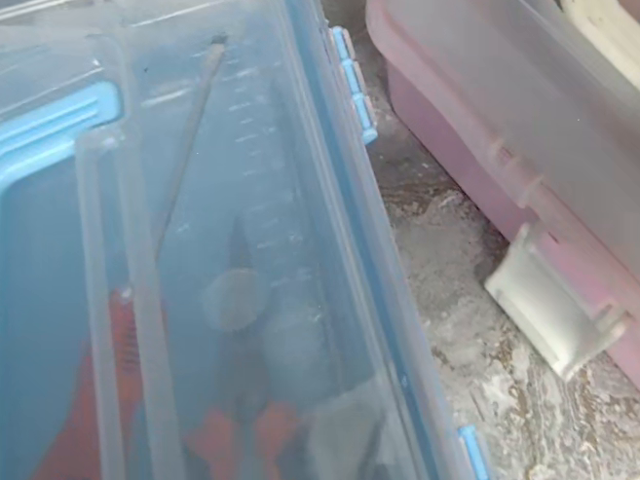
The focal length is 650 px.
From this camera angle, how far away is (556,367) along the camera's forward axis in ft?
0.888

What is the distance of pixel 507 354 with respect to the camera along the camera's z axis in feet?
0.911

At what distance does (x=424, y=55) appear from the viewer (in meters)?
0.258

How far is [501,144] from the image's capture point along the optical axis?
9.66 inches

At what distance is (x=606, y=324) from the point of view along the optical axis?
0.819 ft

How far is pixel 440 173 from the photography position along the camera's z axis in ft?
0.970

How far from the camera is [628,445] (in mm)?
265

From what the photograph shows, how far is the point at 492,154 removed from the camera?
0.810 feet
